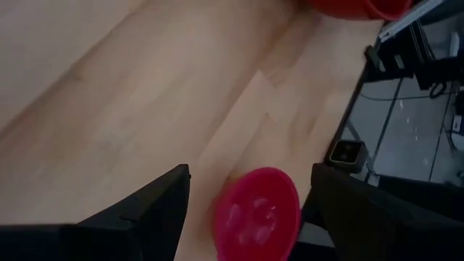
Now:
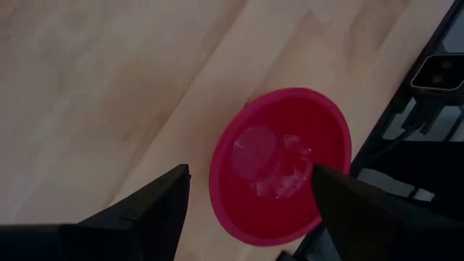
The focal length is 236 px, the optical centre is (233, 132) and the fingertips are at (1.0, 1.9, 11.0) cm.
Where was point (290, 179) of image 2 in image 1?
[262, 230]
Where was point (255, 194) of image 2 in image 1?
[239, 243]
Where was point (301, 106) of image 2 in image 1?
[268, 177]
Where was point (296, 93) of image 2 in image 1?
[266, 171]
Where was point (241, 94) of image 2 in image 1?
[226, 168]
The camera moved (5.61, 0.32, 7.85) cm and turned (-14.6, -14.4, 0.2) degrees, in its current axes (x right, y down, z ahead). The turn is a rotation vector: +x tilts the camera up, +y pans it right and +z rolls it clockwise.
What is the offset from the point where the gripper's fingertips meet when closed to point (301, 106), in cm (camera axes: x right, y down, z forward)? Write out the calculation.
Match in image 1: (268, 177)
Lens distortion: small
Corrected for the turn = (268, 177) rotated by (14.6, 14.4, -0.2) degrees = (332, 117)
Disparity in x = 332 - 301 = 31 px
Pixels from centre = 332 - 233 = 99 px
Depth = (focal length * move right - pixels from centre * move ahead) / disparity = (236 * 5.61 - 99 * 7.85) / 31 = (1323.96 - 777.15) / 31 = 546.81 / 31 = 17.6 cm
Right of the camera = (x - centre x) * depth / focal length = (301 - 233) * 17.6 / 236 = 5.1 cm
Down from the camera = (y - centre y) * depth / focal length = (106 - 132) * 17.6 / 236 = -1.9 cm
Offset = (right, down, depth) - fingertips = (5.1, -1.9, 17.6) - (1.0, 1.9, 11.0) = (4.1, -3.8, 6.6) cm
Would the fingertips close on that exact spot? no
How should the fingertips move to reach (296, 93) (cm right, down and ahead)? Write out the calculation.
Match in image 1: (266, 171)
Lens distortion: small
Corrected for the turn = (266, 171) rotated by (14.6, 14.4, -0.2) degrees = (330, 110)
Disparity in x = 330 - 296 = 34 px
Pixels from centre = 330 - 233 = 97 px
Depth = (focal length * move right - pixels from centre * move ahead) / disparity = (236 * 5.61 - 97 * 7.85) / 34 = (1323.96 - 761.45) / 34 = 562.51 / 34 = 16.5 cm
Right of the camera = (x - centre x) * depth / focal length = (296 - 233) * 16.5 / 236 = 4.4 cm
Down from the camera = (y - centre y) * depth / focal length = (93 - 132) * 16.5 / 236 = -2.7 cm
Offset = (right, down, depth) - fingertips = (4.4, -2.7, 16.5) - (1.0, 1.9, 11.0) = (3.4, -4.6, 5.5) cm
Would the fingertips close on that exact spot? no
